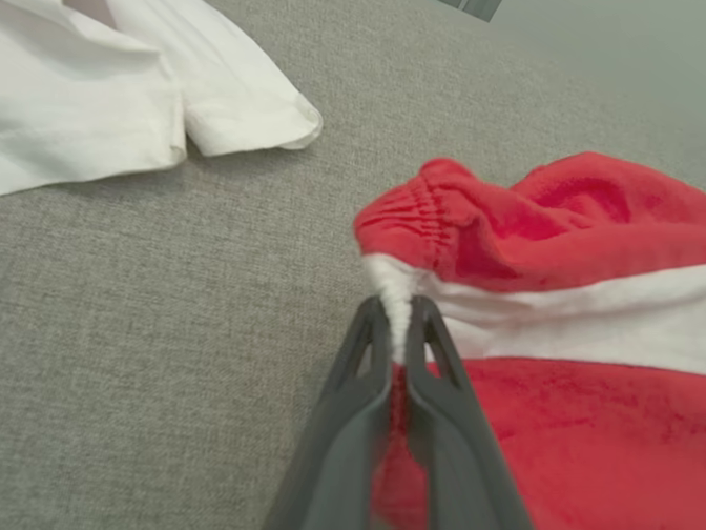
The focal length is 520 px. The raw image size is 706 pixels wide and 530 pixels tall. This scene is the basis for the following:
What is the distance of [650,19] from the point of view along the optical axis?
665mm

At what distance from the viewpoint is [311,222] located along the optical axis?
187 millimetres

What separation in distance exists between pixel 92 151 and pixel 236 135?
0.044m

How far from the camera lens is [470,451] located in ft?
0.222

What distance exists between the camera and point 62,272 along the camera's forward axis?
14.7 cm

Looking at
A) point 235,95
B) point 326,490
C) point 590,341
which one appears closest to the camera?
point 326,490

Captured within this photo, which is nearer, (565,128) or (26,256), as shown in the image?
(26,256)

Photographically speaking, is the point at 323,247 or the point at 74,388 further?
the point at 323,247

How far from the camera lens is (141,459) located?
130 millimetres

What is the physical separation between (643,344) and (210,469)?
0.128 m

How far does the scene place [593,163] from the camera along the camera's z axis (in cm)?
21.0

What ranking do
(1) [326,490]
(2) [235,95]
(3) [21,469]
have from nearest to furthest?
(1) [326,490]
(3) [21,469]
(2) [235,95]

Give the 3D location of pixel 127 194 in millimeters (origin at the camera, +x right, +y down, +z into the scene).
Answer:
(-71, -23, 168)

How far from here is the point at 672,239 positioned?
0.487 ft

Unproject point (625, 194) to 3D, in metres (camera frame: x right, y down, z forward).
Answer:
(0.116, -0.030, 0.213)

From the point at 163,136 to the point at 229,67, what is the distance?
46mm

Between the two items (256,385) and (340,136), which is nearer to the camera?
(256,385)

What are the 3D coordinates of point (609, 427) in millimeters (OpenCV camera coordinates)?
(78, 49, 148)

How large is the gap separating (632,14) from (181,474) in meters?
0.772

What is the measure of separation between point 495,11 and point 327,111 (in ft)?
1.802

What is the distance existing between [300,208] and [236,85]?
0.161ft

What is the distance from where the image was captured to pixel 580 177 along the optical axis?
0.206 metres

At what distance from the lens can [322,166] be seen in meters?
0.206
